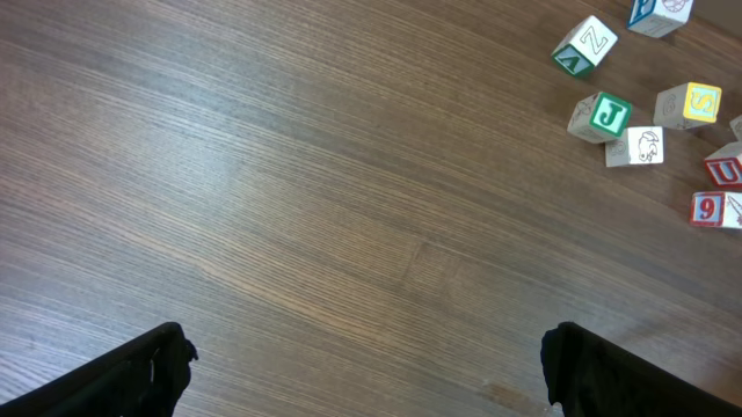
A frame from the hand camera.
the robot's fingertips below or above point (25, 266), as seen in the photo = below
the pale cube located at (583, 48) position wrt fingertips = 173 mm to the right, 57 mm up and 261 mm forward
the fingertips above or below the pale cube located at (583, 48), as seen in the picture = below
